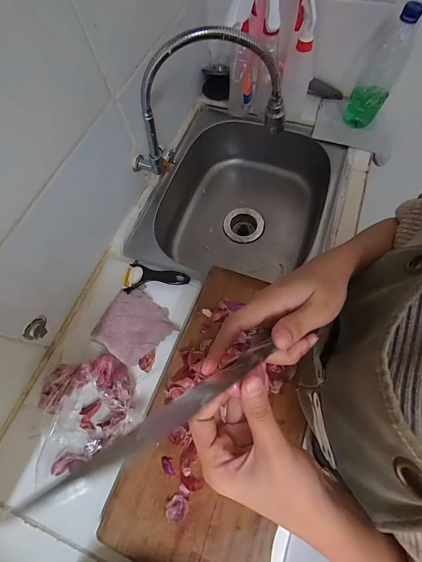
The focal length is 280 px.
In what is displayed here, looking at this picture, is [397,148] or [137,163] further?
[397,148]

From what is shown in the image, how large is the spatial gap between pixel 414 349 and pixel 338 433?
97mm

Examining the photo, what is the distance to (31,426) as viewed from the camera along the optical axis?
479 millimetres

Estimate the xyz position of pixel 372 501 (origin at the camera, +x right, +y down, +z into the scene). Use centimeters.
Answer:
(12.5, 16.9, 22.2)

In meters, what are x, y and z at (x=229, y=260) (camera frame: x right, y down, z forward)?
(0.050, -0.056, 0.709)

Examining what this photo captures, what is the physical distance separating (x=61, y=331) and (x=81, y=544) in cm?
30.9

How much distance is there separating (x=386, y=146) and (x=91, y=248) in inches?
31.96

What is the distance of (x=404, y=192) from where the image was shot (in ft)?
2.733

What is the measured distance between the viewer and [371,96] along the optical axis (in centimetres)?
58.4

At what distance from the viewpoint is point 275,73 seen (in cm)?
42.2

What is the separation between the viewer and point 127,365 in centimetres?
48.4

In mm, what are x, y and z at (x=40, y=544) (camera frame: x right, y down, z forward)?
(-232, 359, 418)

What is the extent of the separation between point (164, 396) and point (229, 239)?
0.421m

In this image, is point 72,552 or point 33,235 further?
point 33,235

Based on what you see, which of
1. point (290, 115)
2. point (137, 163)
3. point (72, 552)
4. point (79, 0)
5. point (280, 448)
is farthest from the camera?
point (290, 115)

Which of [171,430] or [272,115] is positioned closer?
[171,430]

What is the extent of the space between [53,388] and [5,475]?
0.149 metres

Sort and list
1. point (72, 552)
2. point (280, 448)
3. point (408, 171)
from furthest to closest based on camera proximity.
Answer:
point (408, 171) → point (72, 552) → point (280, 448)

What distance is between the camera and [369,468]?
21.6 cm

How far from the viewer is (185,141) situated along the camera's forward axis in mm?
635

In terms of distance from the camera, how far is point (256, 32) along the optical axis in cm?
59.6

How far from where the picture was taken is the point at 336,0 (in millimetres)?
526

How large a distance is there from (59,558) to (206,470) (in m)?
0.374
